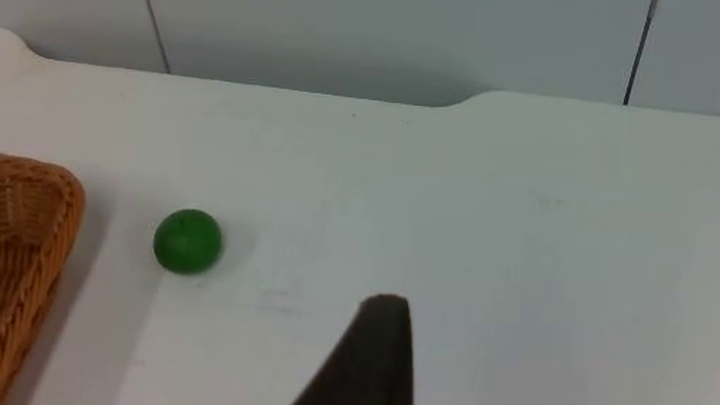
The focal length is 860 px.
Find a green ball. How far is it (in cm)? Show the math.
Position in the image: (188, 239)
Edges: (153, 242), (222, 242)
Size in pixels = 222 - 153 = 69 px
Real size ≈ 4.4 cm
Depth = focal length × real size / size in pixels = 860 × 4.4 / 69 = 54.8 cm
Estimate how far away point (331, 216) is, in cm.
63.8
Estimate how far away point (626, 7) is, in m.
0.645
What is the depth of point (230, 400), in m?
0.539
